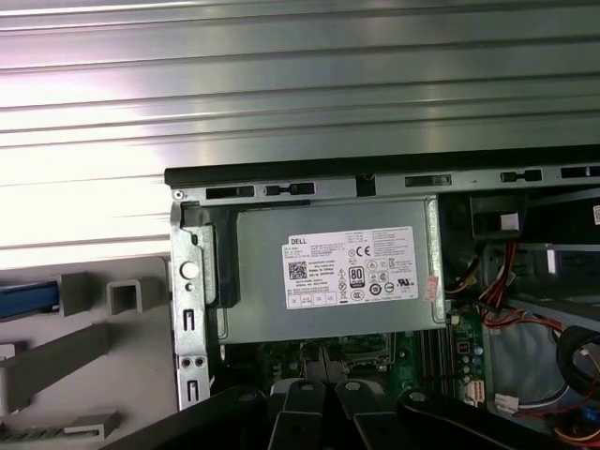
depth from camera for the grey fixture at (85, 348) I'd estimate 32 centimetres.
Is the blue plastic rail at (28, 298) more than 50 centimetres from where the picture was taken? Yes or no? No.
pixel (202, 232) further than 40 centimetres from cam
Yes or no? No.
Which is nearer in depth, pixel (236, 327) or pixel (41, 110)? I'd say pixel (236, 327).
Pixel (518, 419) — depth? The depth is 36 centimetres.
How far off is pixel (494, 37) from whoever took this picture? That's 38 centimetres.
What's the straight distance from the blue plastic rail at (28, 298) over to the grey fixture at (85, 348)? About 6 centimetres.
Pixel (553, 352) — depth? Roughly 37 centimetres.
